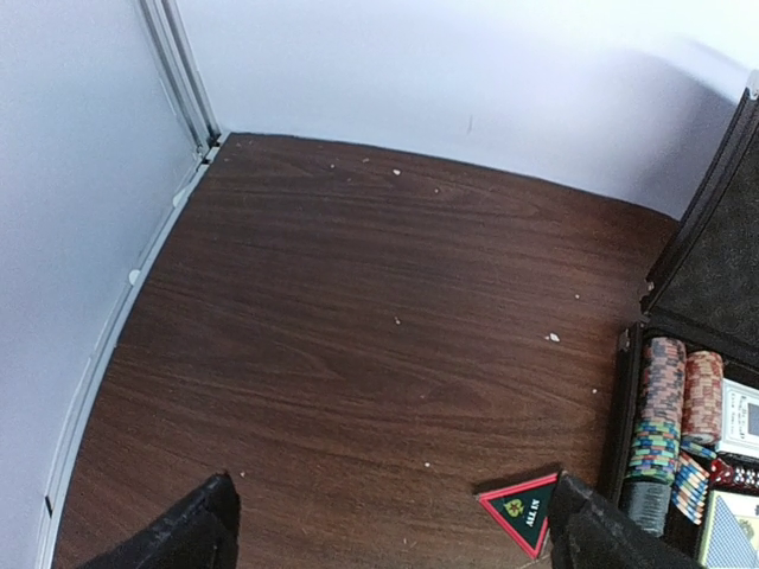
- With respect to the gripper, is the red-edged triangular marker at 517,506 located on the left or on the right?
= right
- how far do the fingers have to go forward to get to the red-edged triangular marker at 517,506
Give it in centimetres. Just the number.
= 9.9
